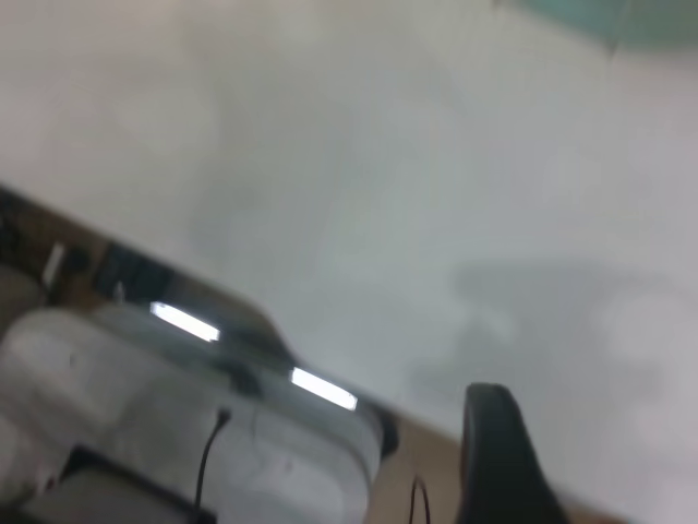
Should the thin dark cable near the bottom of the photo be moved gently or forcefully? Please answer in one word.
Gently
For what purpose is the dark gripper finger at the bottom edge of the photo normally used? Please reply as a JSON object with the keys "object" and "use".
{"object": "gripper finger", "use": "grasping and holding items"}
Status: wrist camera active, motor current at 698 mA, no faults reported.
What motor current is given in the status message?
The motor current is 698 mA.
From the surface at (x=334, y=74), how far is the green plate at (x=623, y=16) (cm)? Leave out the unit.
19.7
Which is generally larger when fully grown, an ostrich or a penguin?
An ostrich
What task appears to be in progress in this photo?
Unclear; possibly moving over a white surface
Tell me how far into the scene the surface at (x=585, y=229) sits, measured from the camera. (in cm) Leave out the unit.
44.7
